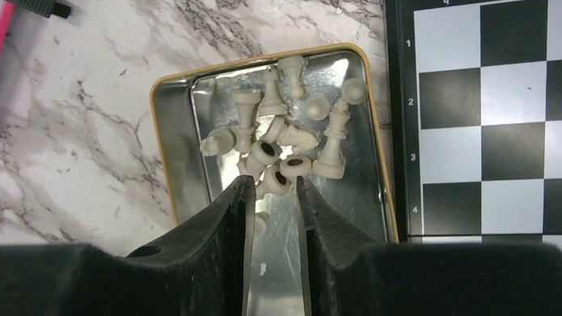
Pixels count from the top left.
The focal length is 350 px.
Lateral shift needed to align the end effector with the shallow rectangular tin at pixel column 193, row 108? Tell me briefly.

5.6 centimeters left or so.

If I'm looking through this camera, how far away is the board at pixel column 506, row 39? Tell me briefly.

About 18.0 centimeters.

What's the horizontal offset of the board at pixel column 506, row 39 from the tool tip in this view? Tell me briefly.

About 12.0 centimeters right.

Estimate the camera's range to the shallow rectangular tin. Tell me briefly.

Around 22.9 centimeters.

